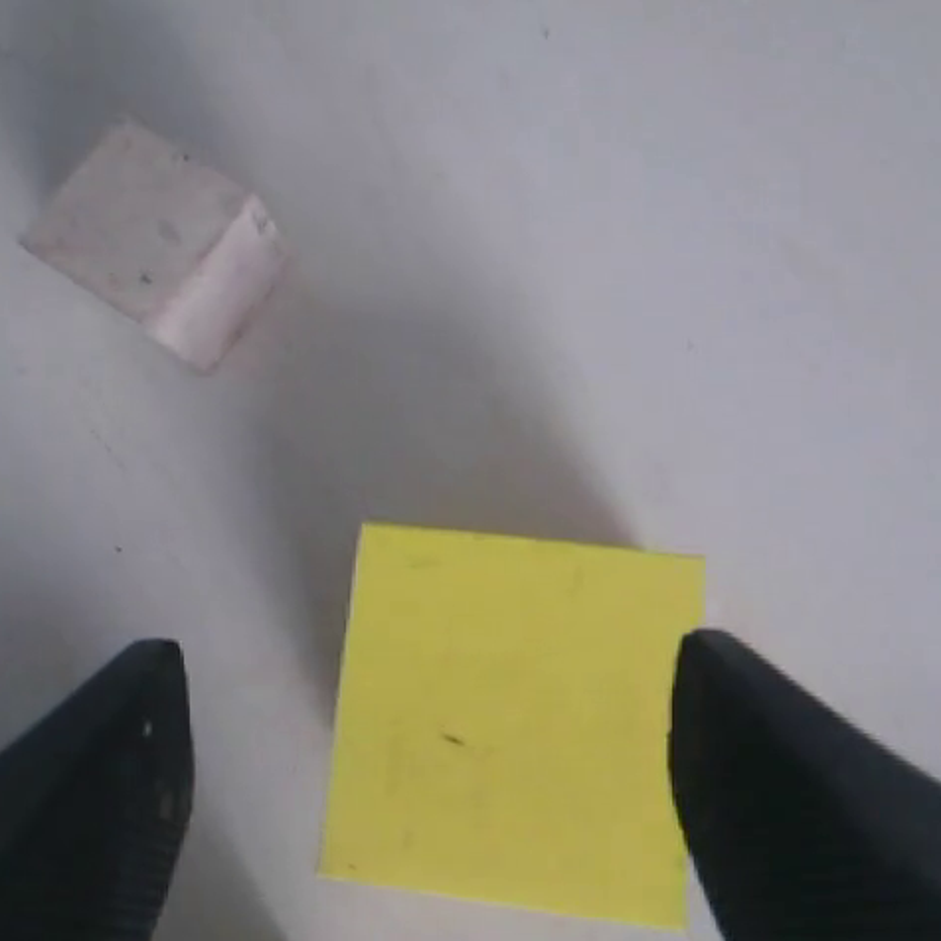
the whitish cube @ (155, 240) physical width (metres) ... 0.053
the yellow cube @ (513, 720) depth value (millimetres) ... 167
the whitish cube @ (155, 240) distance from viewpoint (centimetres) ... 22.3
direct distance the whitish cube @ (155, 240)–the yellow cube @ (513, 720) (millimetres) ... 133
